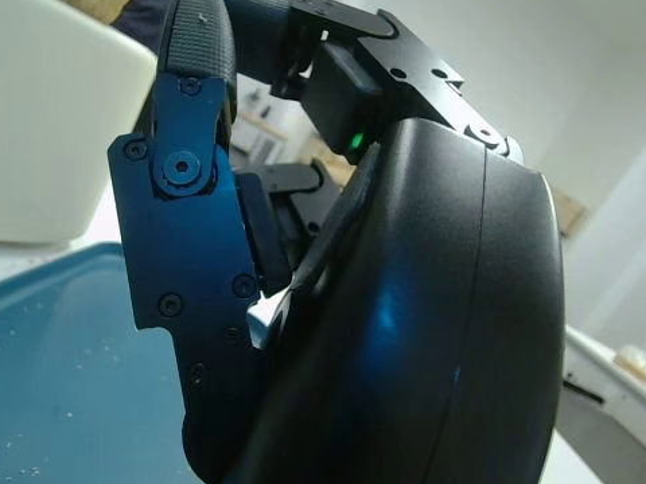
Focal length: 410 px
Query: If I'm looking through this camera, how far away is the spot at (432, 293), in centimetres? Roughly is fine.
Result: Somewhere near 6 centimetres.
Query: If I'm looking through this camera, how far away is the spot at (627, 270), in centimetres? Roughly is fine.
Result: Somewhere near 357 centimetres.
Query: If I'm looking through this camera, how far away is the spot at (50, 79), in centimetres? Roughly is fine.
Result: Somewhere near 22 centimetres.
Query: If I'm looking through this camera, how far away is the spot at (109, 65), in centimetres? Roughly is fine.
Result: Somewhere near 24 centimetres.
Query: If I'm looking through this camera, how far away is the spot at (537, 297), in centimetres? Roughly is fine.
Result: Somewhere near 7 centimetres.
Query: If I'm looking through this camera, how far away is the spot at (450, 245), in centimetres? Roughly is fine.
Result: Somewhere near 7 centimetres.
